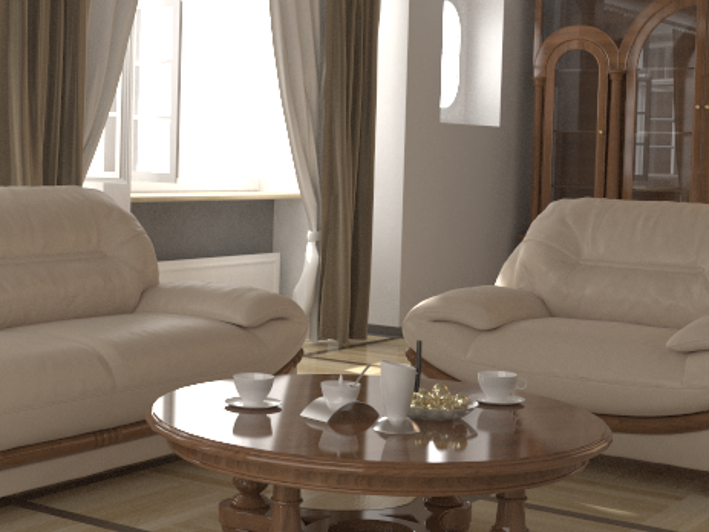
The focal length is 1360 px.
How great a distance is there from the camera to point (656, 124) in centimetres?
850

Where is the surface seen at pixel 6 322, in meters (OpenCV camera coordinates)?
(-1.12, 0.18, 4.33)

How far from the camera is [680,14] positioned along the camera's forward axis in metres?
8.38

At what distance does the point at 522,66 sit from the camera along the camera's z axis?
9033 mm

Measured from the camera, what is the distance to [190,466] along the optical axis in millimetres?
4485

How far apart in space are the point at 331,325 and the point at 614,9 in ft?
9.39

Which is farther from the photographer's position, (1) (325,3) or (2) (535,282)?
(1) (325,3)

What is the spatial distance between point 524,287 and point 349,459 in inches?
96.0

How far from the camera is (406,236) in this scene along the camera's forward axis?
787 cm

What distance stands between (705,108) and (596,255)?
349 centimetres

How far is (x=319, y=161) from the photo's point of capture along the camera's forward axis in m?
7.47

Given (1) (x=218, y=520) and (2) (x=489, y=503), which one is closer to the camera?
(1) (x=218, y=520)

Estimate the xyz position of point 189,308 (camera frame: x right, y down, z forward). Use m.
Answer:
(-0.58, 0.15, 4.74)

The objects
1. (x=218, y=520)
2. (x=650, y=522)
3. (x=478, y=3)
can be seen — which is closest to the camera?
(x=218, y=520)

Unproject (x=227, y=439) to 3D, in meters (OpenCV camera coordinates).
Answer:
(-0.29, 0.39, 3.08)

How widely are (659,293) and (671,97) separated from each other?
3770mm

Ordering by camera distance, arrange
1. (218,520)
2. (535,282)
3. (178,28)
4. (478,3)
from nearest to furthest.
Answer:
(218,520) < (535,282) < (178,28) < (478,3)

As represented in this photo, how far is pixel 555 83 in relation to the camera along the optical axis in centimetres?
883

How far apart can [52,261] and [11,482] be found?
1.06 m

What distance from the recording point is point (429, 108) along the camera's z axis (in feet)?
26.2

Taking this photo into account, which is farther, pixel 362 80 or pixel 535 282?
pixel 362 80

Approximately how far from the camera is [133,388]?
4039 millimetres

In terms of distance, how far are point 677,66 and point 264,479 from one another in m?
6.03
